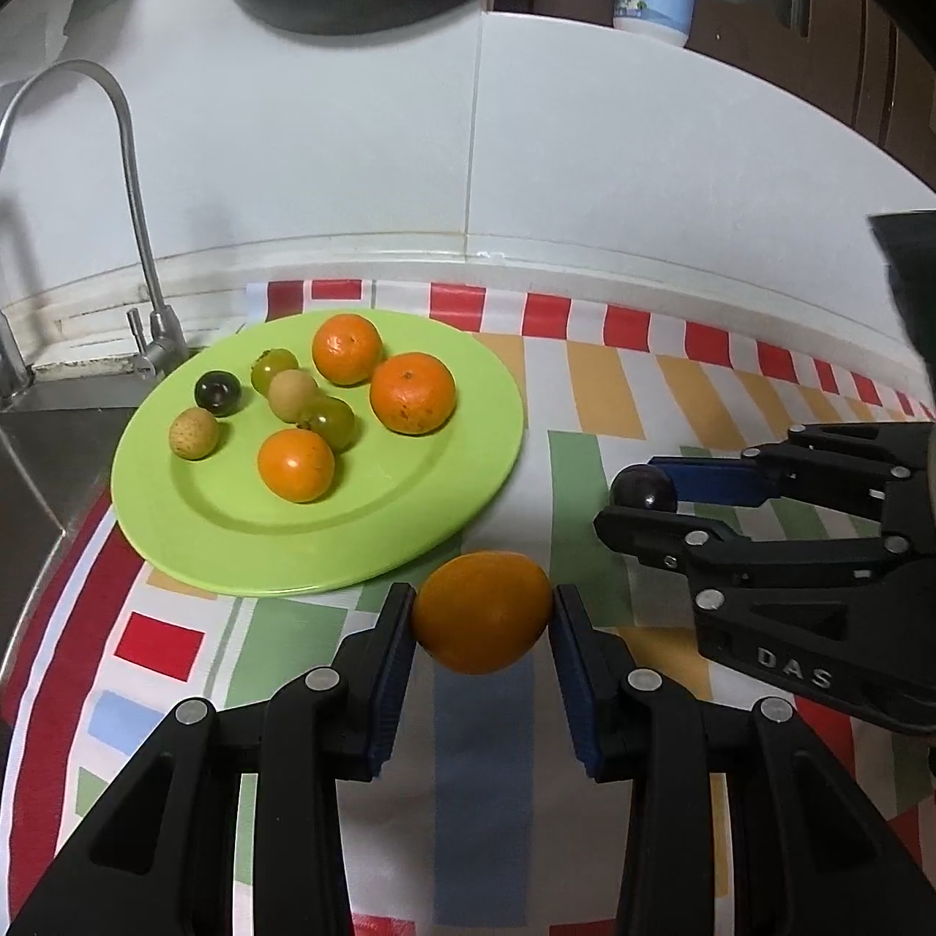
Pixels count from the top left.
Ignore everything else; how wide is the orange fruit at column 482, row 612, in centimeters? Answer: 3.6
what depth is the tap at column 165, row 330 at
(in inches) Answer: 10.0
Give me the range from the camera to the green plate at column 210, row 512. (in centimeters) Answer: 17.4
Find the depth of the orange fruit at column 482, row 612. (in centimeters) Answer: 10.2
